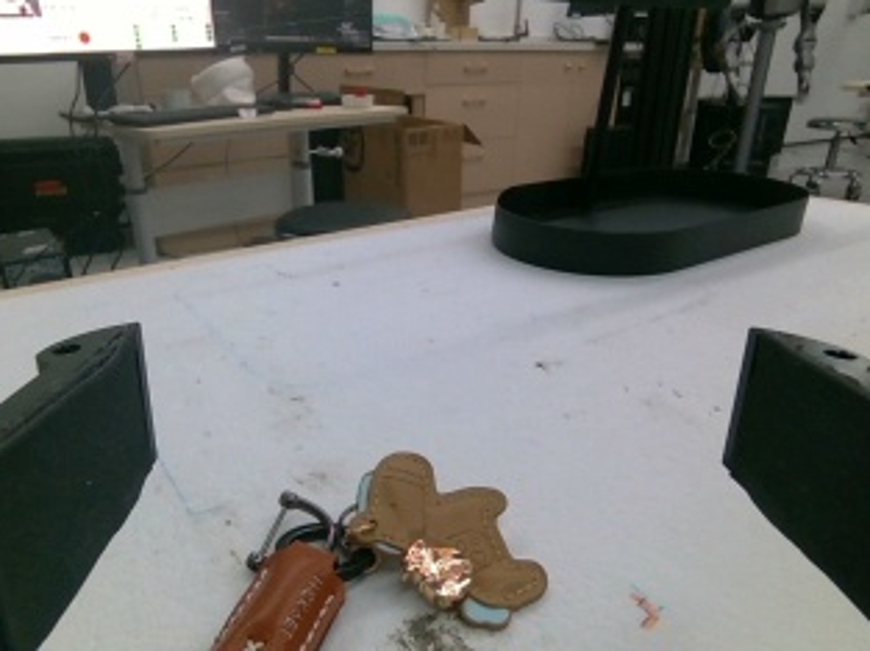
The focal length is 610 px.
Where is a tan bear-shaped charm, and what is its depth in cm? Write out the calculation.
Location: (409, 513)
Endpoints: (368, 476), (541, 597)
Size in the image = √((541 − 368)² + (597 − 476)²) = 211 px
Real size ≈ 5.8 cm
Depth = focal length × real size / size in the image = 610 × 5.8 / 211 = 16.8 cm
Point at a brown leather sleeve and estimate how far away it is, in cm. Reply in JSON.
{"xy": [293, 599], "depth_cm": 14.7}
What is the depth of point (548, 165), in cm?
330.7
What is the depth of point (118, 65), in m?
1.634
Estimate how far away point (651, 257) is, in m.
0.392
